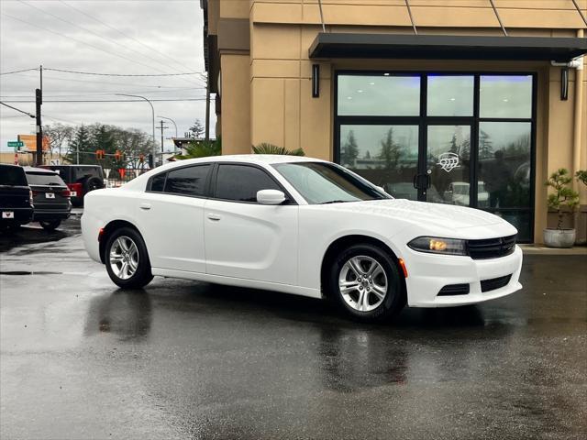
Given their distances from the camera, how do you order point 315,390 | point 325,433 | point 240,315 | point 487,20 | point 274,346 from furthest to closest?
point 487,20 > point 240,315 > point 274,346 > point 315,390 > point 325,433

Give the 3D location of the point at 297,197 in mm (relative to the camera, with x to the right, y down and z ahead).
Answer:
(42, -227, 7094)

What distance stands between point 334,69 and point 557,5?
177 inches

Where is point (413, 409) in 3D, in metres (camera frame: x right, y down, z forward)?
(0.72, 1.14, 4.25)

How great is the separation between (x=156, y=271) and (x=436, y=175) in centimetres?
753

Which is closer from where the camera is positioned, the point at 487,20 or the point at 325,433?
the point at 325,433

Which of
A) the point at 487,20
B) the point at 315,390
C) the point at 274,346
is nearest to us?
the point at 315,390

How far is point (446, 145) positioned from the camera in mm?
14000

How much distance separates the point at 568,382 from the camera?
190 inches

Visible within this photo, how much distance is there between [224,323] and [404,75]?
28.7 ft

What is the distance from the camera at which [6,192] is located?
639 inches

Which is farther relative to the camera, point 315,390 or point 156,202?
point 156,202

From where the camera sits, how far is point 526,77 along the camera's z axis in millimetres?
14117

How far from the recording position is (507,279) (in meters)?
6.71

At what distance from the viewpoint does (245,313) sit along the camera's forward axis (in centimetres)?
716

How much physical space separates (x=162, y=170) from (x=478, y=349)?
14.2 feet

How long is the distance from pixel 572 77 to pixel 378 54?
3928mm

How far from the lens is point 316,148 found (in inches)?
542

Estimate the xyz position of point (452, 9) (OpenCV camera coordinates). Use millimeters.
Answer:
(3106, -4109, 13727)

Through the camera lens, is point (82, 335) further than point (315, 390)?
Yes

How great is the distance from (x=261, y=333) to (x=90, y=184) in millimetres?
24499

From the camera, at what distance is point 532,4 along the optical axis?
13.7 meters

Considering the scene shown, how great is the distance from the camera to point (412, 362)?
5305mm
